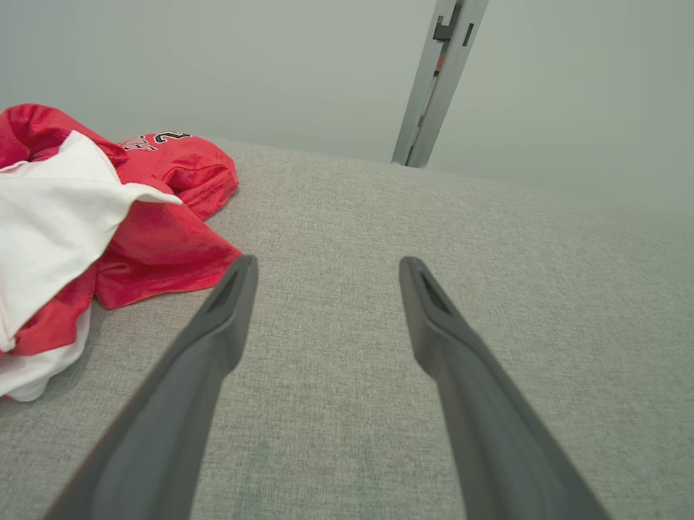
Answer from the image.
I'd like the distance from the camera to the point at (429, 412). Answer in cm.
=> 19.5 cm
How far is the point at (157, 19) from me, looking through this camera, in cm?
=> 51.7 cm
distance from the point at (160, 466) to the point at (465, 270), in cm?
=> 25.7 cm
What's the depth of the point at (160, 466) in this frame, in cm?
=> 5.6 cm
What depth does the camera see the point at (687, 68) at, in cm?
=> 63.7 cm
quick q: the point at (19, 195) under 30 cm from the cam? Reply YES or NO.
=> YES
